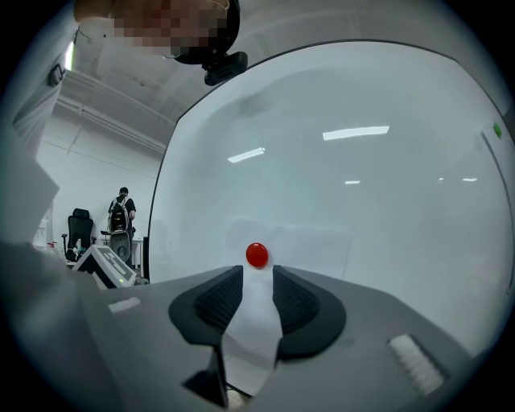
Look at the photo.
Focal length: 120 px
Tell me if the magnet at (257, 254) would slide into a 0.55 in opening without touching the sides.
no
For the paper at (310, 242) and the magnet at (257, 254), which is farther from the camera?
magnet
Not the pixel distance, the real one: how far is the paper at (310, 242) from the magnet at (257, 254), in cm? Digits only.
6.3
